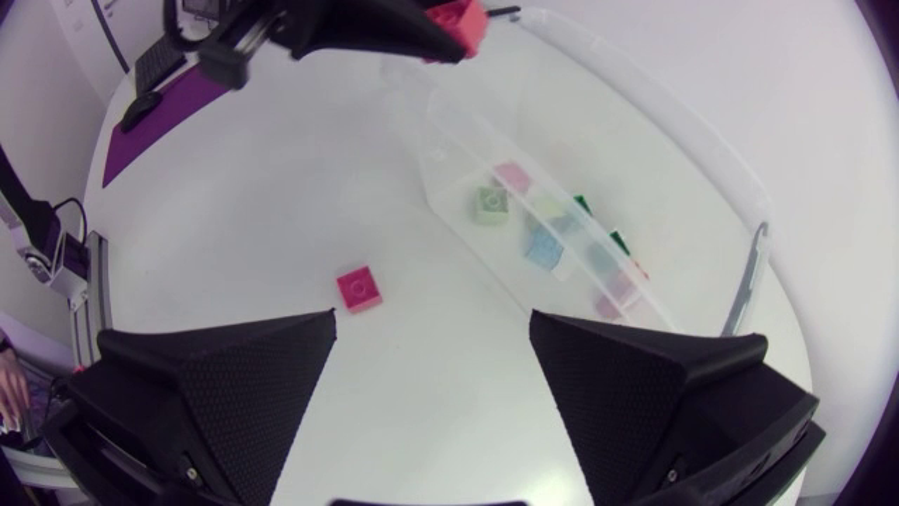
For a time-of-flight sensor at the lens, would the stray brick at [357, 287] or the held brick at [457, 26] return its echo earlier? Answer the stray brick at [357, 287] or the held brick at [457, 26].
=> The held brick
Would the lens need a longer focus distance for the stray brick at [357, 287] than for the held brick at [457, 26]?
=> Yes
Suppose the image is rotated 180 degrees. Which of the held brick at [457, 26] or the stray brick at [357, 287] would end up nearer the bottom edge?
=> The held brick
